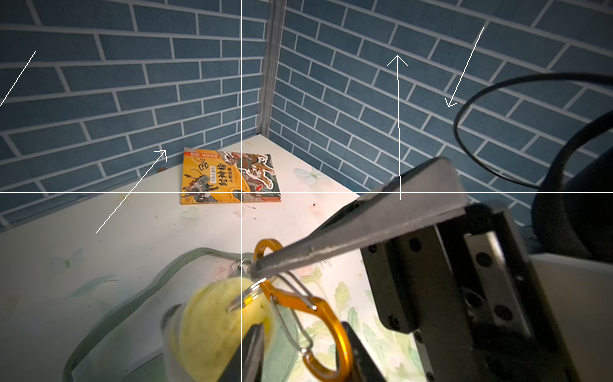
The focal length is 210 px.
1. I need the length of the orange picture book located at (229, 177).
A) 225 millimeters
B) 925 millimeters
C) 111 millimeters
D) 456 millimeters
A
